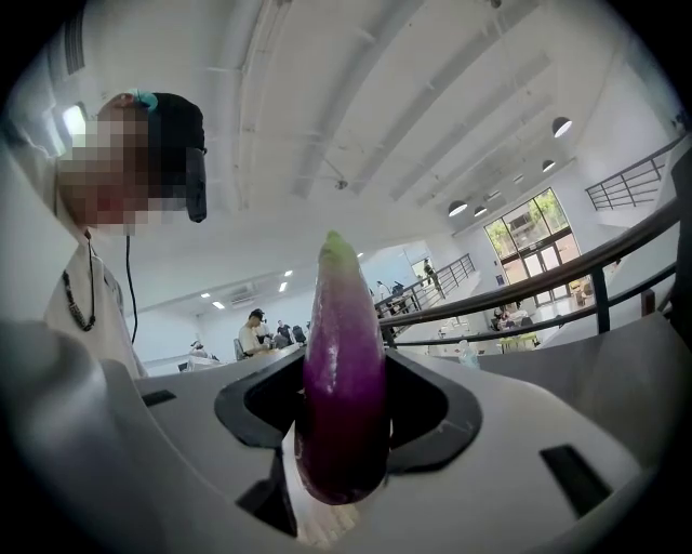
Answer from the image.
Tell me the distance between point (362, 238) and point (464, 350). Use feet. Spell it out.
eleven feet
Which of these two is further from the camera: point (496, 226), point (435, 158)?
point (496, 226)
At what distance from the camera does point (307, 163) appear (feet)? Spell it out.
eight feet
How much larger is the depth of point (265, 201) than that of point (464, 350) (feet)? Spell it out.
seven feet
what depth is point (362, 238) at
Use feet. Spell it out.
twelve feet
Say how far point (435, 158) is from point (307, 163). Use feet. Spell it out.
nine feet
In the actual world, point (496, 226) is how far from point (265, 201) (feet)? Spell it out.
twenty-four feet
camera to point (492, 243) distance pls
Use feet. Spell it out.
sixteen feet
